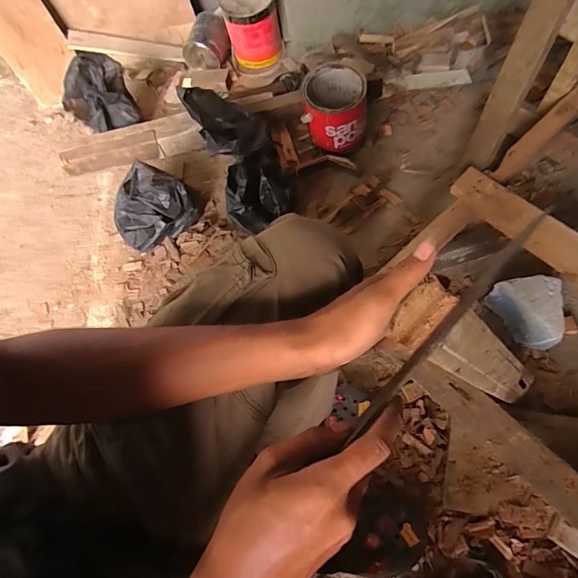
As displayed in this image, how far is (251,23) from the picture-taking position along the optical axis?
3.681ft

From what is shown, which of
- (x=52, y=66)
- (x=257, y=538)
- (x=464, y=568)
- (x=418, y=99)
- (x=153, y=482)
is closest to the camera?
(x=257, y=538)

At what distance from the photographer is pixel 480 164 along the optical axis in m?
0.710

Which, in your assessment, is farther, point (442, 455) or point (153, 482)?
point (442, 455)

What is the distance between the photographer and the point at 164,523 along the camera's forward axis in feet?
1.218

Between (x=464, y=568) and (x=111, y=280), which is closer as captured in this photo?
(x=464, y=568)

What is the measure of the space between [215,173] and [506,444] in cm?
91.1

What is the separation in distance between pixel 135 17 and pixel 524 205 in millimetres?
1217

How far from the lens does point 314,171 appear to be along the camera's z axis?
993 millimetres

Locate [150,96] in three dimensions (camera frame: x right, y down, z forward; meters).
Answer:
(-0.410, -0.584, 1.260)

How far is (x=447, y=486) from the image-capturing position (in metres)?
0.618

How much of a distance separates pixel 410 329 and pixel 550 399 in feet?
1.874

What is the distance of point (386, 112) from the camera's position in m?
1.055

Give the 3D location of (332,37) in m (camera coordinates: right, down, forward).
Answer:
(0.139, -0.747, 1.175)

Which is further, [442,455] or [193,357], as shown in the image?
[442,455]

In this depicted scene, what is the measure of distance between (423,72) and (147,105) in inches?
32.76

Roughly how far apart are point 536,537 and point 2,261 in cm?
132.3

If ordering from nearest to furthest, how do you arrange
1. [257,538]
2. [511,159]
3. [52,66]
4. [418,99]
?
[257,538] < [511,159] < [418,99] < [52,66]

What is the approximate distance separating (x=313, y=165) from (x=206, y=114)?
10.73 inches

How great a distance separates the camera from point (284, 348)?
0.931ft

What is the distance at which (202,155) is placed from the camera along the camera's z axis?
110.3 centimetres

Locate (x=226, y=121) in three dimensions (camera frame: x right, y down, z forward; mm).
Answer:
(-137, -385, 932)

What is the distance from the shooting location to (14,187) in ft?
3.972
